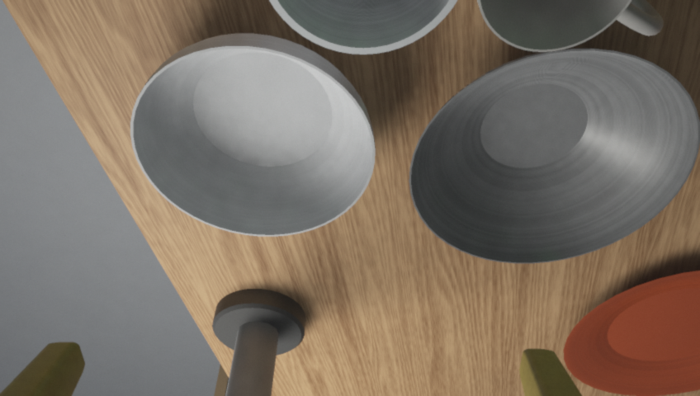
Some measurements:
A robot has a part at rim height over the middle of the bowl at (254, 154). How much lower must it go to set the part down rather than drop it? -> 4.4cm
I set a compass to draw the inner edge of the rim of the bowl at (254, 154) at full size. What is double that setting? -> 15.1cm
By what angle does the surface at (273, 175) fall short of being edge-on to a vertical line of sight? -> 56 degrees
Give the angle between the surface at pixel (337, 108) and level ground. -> 34 degrees
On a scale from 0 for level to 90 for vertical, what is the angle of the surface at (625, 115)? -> 38 degrees
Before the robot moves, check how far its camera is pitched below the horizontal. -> 46 degrees
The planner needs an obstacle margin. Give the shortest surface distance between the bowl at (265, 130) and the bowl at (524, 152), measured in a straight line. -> 2.3cm
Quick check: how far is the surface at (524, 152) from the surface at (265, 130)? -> 18.9cm
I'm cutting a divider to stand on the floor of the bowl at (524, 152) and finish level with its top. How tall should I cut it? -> 4.9cm
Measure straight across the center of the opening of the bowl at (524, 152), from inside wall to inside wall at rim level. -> 17.8cm
